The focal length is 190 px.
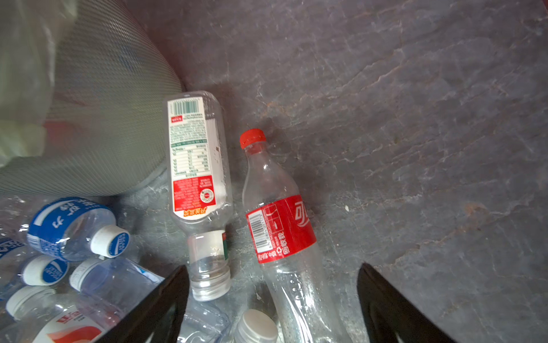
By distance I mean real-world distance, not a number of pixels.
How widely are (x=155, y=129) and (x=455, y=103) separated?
1.190 ft

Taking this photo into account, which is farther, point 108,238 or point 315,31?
point 315,31

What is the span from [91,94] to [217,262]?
0.181 m

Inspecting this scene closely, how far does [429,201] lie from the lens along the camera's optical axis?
215 mm

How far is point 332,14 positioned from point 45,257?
0.473 metres

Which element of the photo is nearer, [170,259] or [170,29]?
[170,259]

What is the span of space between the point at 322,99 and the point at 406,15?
0.529 feet

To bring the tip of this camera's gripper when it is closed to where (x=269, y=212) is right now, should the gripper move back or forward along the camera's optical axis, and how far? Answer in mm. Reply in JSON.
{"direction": "forward", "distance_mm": 83}

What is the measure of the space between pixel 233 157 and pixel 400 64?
0.248 m

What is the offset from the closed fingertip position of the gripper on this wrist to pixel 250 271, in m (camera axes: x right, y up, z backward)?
(-0.023, -0.066, -0.134)

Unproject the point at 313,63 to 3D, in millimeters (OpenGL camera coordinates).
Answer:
(60, 135, -271)

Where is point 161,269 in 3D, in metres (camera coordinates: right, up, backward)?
(-0.138, -0.122, -0.244)

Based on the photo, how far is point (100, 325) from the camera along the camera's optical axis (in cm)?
20.0

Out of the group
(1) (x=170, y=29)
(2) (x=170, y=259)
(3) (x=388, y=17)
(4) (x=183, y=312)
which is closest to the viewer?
(4) (x=183, y=312)

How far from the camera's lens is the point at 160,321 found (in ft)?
0.243

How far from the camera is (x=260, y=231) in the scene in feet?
0.584

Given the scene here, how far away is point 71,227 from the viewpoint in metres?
0.208

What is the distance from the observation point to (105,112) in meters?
0.174

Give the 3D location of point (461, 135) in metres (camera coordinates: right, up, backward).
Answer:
(0.222, 0.033, -0.224)

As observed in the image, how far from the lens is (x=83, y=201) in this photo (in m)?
0.230

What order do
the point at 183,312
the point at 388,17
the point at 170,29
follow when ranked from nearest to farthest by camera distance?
1. the point at 183,312
2. the point at 388,17
3. the point at 170,29

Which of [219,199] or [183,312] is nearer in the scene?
[183,312]

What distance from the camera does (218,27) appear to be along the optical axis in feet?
1.017

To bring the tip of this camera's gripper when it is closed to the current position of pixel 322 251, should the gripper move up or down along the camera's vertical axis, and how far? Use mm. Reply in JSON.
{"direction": "down", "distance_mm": 41}

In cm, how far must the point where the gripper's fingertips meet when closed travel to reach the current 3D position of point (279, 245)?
7.8

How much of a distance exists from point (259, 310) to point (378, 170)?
205 millimetres

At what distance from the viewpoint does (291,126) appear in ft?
0.844
